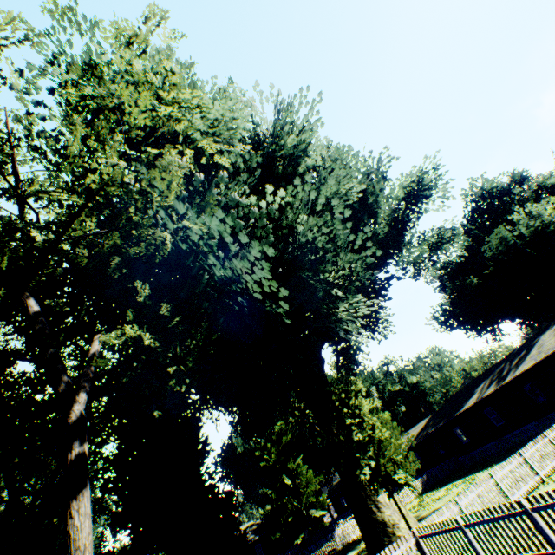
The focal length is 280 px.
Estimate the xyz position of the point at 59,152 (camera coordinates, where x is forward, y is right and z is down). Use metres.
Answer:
(8.44, -6.63, -3.81)

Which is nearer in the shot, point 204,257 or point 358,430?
point 204,257

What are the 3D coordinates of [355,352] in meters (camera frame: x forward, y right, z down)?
(33.12, 9.26, 8.95)

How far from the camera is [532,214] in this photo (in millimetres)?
34250

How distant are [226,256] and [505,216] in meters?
44.7

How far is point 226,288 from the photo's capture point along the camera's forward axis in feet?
47.9

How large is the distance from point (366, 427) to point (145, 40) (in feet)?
61.7

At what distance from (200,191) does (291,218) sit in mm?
5481

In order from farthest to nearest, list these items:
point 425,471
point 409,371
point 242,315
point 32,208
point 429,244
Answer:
point 409,371, point 425,471, point 429,244, point 242,315, point 32,208

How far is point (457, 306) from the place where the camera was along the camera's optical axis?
1505 inches

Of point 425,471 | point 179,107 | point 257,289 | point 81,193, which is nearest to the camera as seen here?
point 81,193

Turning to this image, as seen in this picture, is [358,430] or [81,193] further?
[358,430]

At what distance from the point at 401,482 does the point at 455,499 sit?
250 centimetres

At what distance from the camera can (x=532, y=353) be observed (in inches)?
989

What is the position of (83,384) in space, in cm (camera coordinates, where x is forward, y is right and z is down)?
(780, -545, 301)

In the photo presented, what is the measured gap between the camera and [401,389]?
57.8 m

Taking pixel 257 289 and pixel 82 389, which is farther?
pixel 257 289

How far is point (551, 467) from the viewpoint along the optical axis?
1325 cm

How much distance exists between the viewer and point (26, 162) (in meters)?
9.86

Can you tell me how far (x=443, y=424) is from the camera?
32.7 m

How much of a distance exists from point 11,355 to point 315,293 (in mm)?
15425

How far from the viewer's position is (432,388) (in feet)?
191

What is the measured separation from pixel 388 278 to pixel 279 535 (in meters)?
37.2
